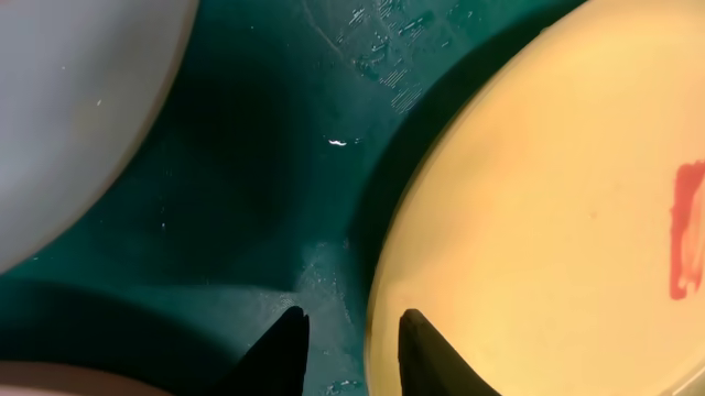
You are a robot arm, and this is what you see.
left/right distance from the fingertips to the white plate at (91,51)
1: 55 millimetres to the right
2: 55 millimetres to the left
2
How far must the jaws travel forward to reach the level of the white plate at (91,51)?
11 millimetres
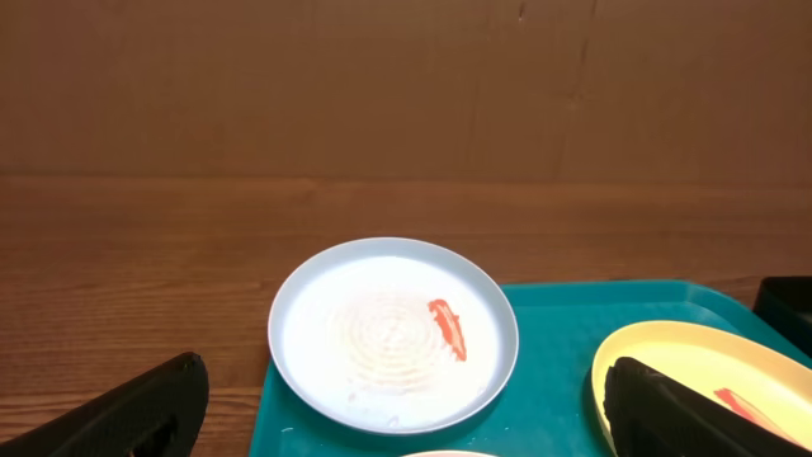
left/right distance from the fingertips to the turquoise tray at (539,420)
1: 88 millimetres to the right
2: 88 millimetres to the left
1
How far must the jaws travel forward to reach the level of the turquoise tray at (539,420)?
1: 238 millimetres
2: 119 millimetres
2
